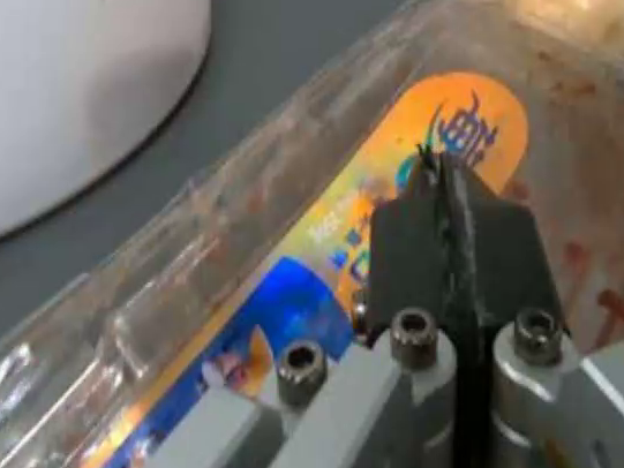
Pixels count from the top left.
- I'm wondering how far point (4,96) is from point (614,433). Answer in m.
= 0.179
- Distance of point (165,208) relative to point (494,308)? Answer in m.
= 0.137
- How far back from the lens is point (457,302)? Answer in m.
= 0.102
- am i right that point (494,308) is further from camera than point (165,208)
= no
- For this image, determine the depth of point (4,96). Answer in m.
= 0.181
- More than 0.08 m between the camera and point (76,325)?
= yes
